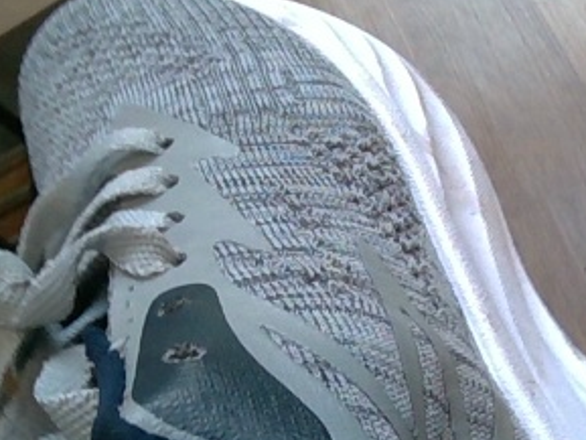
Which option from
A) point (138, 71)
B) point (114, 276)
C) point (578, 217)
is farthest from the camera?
point (578, 217)

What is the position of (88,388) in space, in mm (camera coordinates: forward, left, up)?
(118, 30, -25)

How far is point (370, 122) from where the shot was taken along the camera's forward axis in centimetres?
16.5

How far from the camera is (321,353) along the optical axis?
97mm

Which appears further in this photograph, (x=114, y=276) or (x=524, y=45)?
(x=524, y=45)

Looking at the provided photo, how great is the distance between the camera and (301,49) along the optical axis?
0.590 feet

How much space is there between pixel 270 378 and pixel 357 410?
0.011m

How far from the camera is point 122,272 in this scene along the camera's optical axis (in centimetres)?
12.9

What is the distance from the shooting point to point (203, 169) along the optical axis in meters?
0.147

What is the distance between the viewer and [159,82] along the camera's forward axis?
0.578ft

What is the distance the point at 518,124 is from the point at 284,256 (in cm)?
59.2

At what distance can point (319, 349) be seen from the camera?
0.098 m

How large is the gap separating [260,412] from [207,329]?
0.019m

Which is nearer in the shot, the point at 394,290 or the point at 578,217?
the point at 394,290

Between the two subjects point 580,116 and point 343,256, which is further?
point 580,116

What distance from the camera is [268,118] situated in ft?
0.521

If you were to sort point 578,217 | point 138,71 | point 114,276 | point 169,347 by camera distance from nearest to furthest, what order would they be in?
point 169,347, point 114,276, point 138,71, point 578,217

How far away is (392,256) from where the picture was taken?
0.129 metres

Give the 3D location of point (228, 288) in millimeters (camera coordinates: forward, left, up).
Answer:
(113, 9, -10)

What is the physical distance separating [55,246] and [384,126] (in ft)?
0.236

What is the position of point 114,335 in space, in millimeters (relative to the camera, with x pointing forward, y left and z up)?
(117, 26, -17)

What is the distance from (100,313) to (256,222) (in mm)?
30
